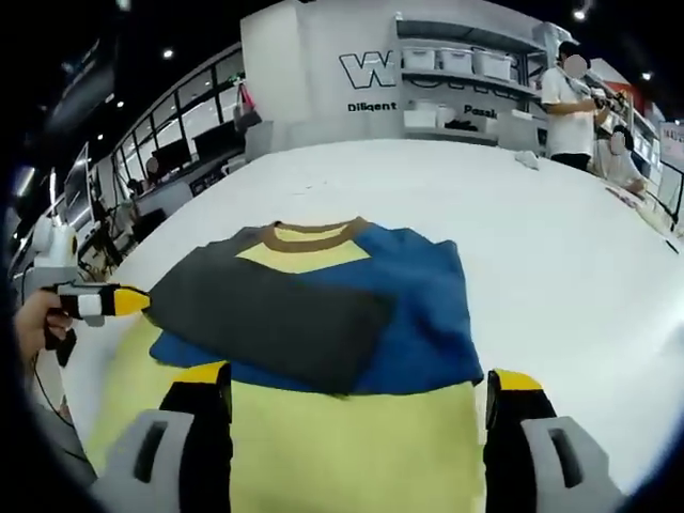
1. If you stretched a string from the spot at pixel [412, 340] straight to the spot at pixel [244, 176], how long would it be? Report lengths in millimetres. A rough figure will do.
About 741 millimetres.
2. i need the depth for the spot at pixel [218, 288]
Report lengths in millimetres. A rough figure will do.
About 212 millimetres.
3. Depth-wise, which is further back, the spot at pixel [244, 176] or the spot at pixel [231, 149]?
The spot at pixel [231, 149].
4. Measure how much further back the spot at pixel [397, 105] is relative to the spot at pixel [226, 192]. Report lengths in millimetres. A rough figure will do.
About 1435 millimetres.
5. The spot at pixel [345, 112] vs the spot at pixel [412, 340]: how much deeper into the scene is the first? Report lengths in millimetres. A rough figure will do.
About 1935 millimetres.
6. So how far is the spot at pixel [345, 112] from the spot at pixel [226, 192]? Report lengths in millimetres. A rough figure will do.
About 2182 millimetres.
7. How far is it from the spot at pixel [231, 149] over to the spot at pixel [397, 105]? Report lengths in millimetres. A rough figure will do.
About 1951 millimetres.
